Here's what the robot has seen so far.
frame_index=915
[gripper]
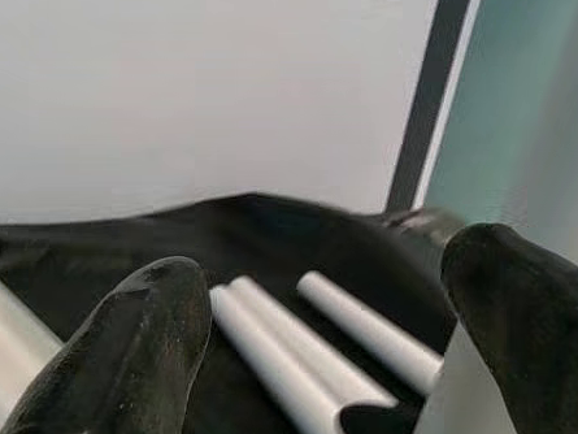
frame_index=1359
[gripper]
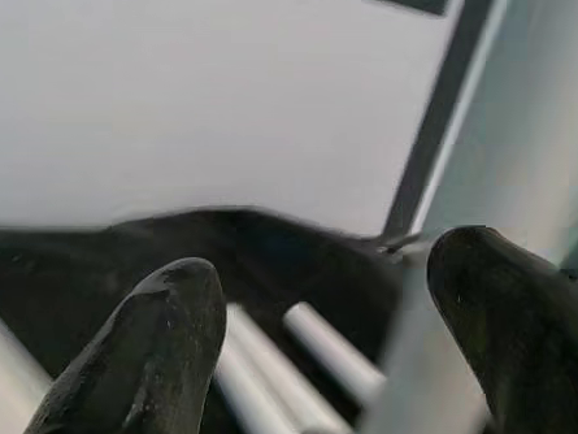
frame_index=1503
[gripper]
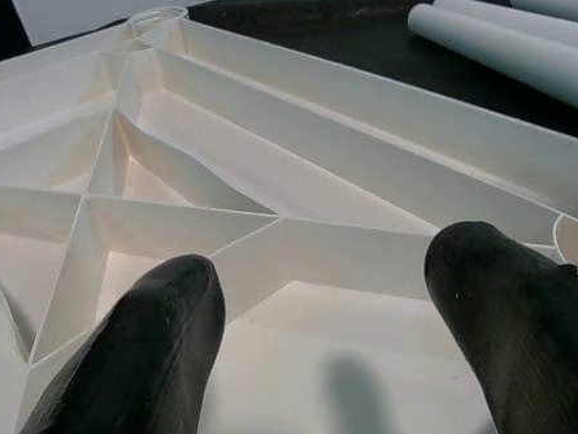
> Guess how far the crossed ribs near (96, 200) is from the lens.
About 242 mm
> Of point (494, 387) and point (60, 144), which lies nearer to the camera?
Point (494, 387)
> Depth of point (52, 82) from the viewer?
About 391 mm
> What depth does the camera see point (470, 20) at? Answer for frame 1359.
About 799 mm
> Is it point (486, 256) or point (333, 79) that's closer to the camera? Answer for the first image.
Point (486, 256)
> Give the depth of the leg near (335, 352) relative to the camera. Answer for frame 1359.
About 471 mm
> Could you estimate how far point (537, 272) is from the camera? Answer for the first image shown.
About 79 mm
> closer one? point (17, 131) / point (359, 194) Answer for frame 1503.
Point (359, 194)
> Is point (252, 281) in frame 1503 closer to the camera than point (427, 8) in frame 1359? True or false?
True
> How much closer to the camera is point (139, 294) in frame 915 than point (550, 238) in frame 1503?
118 mm
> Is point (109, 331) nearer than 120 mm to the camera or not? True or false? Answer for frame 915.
True
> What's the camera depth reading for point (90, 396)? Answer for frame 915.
About 60 mm
